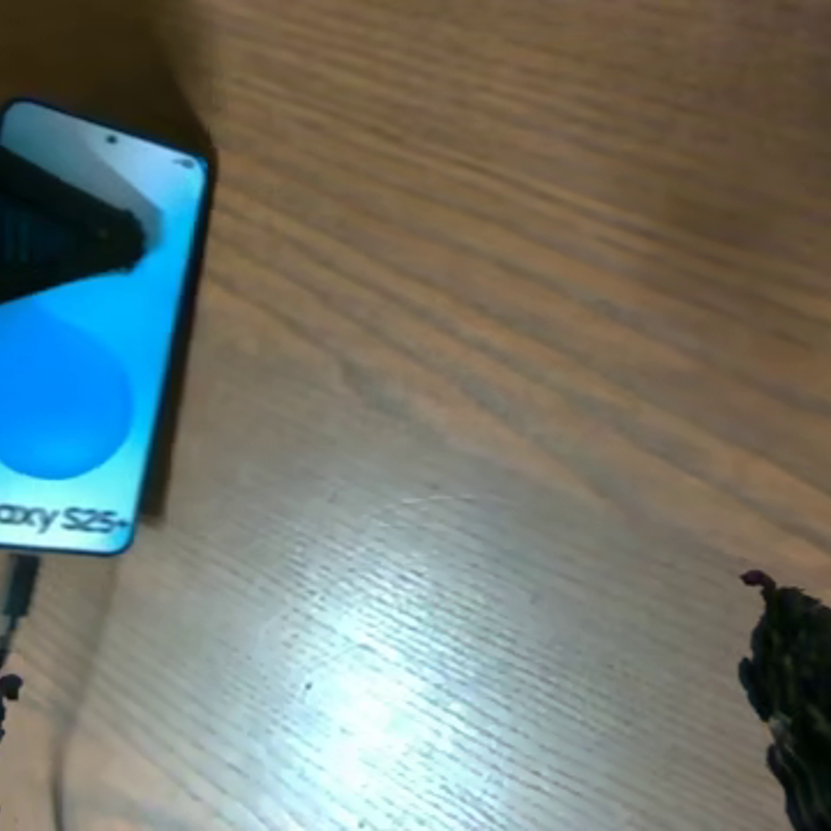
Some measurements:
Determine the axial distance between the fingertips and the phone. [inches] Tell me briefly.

About 7.2 inches, forward only.

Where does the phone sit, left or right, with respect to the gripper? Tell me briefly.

Pretty sure it's left.

